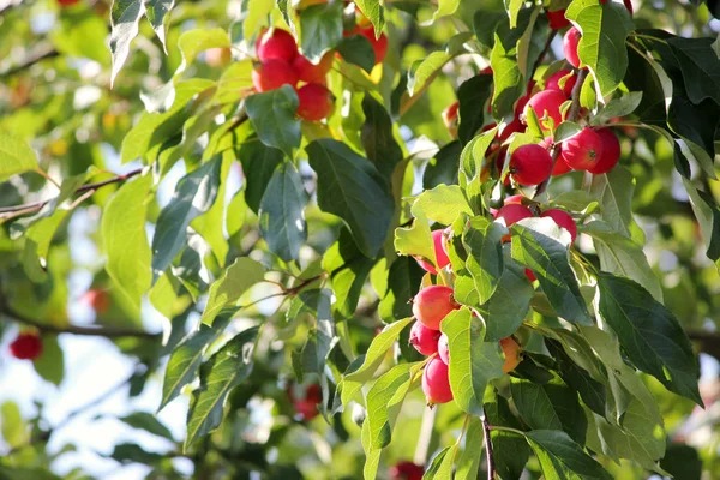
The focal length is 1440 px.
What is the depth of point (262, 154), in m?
0.862
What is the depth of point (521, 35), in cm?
80.0
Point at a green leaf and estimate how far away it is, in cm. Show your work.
Pixel: (129, 240)
Opposite edges: (127, 183), (130, 304)
Span in the image = √((130 − 127)² + (304 − 183)²) = 121 px
Actual span ≈ 7.6 cm
Distance from the camera = focal length × actual span / span in the image = 1440 × 7.6 / 121 = 90.4 cm
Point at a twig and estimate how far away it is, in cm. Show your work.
Pixel: (570, 118)
Opposite edges: (535, 197), (586, 70)
Span in the image = √((586 − 535)² + (197 − 70)²) = 137 px
Actual span ≈ 7.1 cm
Distance from the camera = focal length × actual span / span in the image = 1440 × 7.1 / 137 = 74.6 cm
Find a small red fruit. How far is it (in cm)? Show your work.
Pixel: (436, 382)
Opposite edges: (433, 357), (438, 402)
Span in the image = √((438 − 433)² + (402 − 357)²) = 45 px
Actual span ≈ 2.2 cm
Distance from the camera = focal length × actual span / span in the image = 1440 × 2.2 / 45 = 70.4 cm
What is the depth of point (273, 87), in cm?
85.5
